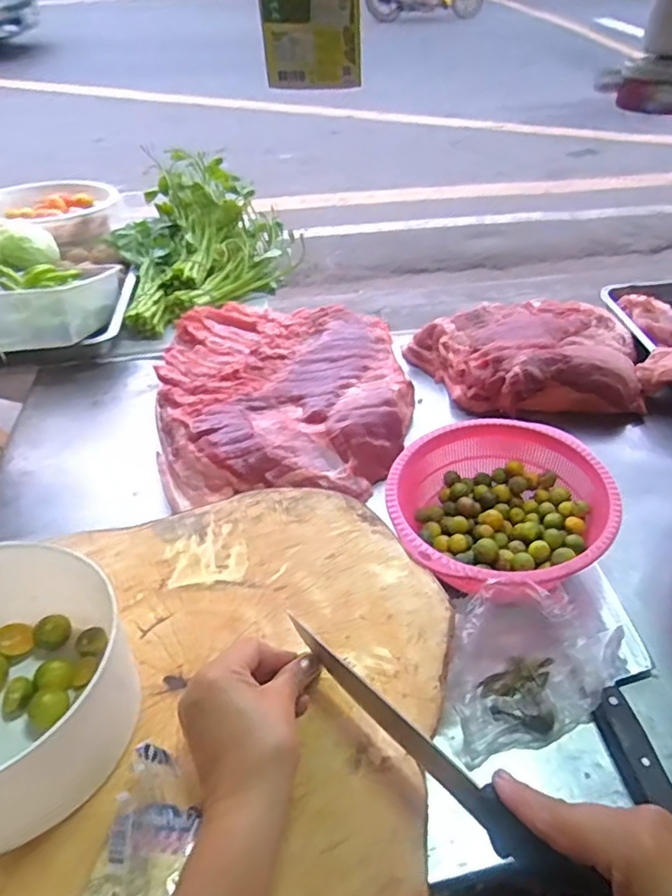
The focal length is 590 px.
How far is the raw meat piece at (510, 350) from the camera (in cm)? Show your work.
Endpoints: (403, 356), (636, 353)
Actual span ~ 35.6 cm
Apparent span = sqrt((636 - 403)**2 + (356 - 353)**2) = 233 px
Depth = focal length * actual span / apparent span = 590 * 35.6 / 233 = 90.1 cm
